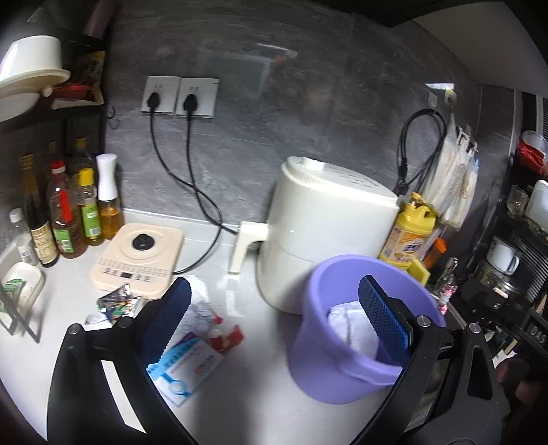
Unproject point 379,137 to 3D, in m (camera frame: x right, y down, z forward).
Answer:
(0.270, -0.209, 0.458)

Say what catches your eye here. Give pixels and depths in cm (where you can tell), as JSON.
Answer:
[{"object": "foil wrapper", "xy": [120, 301], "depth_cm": 24.6}, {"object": "beige touch-panel appliance", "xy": [137, 260], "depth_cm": 35.7}, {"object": "white air fryer", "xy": [325, 232], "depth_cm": 29.0}, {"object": "red-and-white wrapper", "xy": [226, 337], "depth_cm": 28.7}, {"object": "purple bucket", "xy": [325, 359]}, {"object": "wall sockets", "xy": [179, 96], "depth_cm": 36.1}]

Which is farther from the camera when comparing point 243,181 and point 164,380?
point 243,181

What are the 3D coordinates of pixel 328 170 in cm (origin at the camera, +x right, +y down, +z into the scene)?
(9.5, -8.4, 34.7)

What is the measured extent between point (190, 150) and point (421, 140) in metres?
0.61

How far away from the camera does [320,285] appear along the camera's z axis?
24.0 cm

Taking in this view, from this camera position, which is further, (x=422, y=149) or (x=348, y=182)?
(x=422, y=149)

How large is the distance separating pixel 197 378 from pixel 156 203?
1.371ft

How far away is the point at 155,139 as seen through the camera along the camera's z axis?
0.40m

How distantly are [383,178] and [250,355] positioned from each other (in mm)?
521

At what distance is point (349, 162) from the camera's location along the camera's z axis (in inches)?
19.02

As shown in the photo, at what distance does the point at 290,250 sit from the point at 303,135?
0.890 ft

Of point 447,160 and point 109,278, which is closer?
point 109,278

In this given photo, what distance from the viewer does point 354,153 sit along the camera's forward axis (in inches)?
18.64

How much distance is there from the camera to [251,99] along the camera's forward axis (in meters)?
0.40

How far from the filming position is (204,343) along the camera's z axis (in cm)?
25.1

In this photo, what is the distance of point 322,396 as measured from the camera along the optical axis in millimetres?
203

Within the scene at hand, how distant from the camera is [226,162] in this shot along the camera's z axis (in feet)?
1.49
